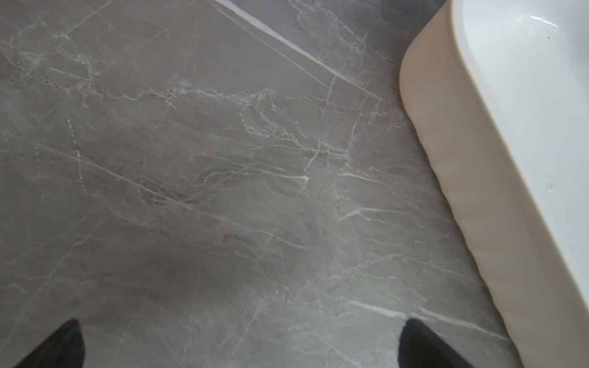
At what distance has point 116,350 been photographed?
0.155 metres

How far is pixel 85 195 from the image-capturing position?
160mm

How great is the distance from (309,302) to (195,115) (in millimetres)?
116

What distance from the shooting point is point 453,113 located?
176 mm

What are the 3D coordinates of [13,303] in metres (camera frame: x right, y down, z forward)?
(-0.136, 0.054, 0.145)

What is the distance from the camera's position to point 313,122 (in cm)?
20.0

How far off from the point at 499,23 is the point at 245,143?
0.660ft

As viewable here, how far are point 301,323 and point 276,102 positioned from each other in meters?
0.116

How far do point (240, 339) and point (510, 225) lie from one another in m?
0.140

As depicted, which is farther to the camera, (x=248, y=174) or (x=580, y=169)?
(x=580, y=169)

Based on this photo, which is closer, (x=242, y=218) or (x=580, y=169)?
(x=242, y=218)

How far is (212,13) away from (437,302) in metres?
0.207

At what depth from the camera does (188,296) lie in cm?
16.8

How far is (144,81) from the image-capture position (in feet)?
0.578

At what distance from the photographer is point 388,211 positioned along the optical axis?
20.4 cm

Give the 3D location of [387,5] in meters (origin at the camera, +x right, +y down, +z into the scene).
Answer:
(0.063, -0.116, 0.228)

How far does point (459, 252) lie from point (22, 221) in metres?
0.241

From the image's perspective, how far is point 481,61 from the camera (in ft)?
0.789

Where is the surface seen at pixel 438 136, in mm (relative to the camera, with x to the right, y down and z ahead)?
(78, -26, 193)

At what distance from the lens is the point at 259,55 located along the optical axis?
0.198 meters

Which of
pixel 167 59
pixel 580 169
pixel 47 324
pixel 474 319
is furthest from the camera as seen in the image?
pixel 580 169

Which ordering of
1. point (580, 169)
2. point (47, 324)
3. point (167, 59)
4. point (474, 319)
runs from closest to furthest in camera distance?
point (47, 324) < point (167, 59) < point (474, 319) < point (580, 169)

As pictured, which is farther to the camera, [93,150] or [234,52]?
[234,52]
